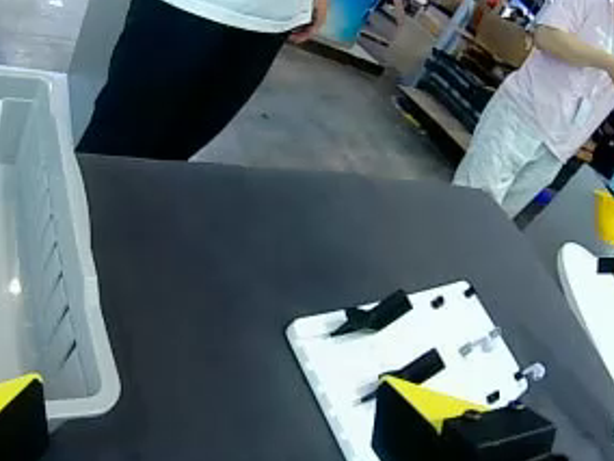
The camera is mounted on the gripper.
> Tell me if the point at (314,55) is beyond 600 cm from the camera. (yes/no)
no
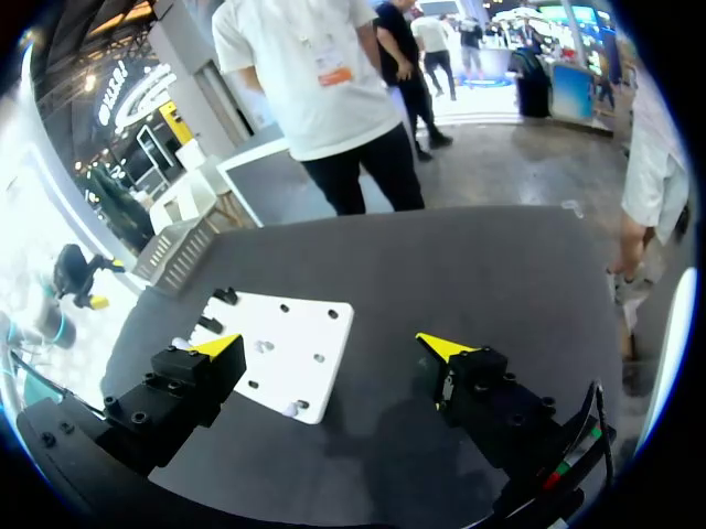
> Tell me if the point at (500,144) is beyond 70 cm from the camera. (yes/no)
yes
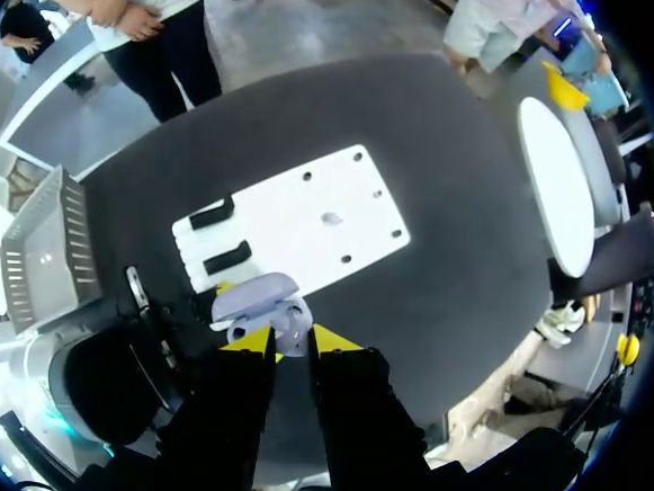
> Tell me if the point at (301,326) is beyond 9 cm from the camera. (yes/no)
yes
